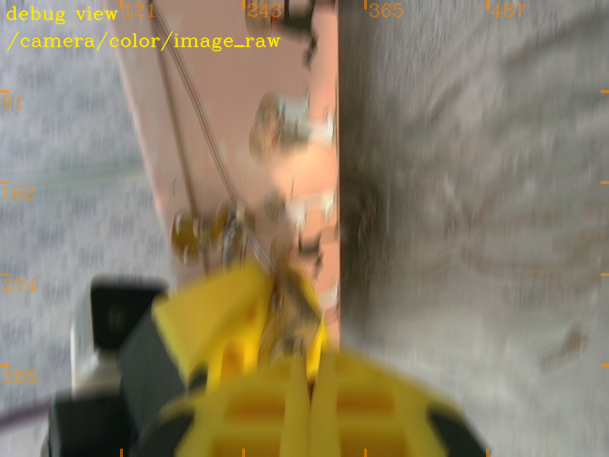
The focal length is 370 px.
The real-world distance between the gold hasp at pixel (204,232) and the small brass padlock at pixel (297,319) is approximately 2.5 in.
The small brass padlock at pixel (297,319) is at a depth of 4.4 in.
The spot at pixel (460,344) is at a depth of 6.6 in.
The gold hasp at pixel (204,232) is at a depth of 6.1 in.
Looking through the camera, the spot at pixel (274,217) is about 6.5 in away.
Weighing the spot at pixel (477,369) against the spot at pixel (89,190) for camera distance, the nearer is the spot at pixel (477,369).
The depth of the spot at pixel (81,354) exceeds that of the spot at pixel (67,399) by 1.2 in.
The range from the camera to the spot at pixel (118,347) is 6.6 in.
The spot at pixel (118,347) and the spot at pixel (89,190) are 29.2 in apart.
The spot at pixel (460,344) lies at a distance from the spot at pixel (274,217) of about 4.0 in.
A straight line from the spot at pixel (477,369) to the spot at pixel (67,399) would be 6.5 in long.
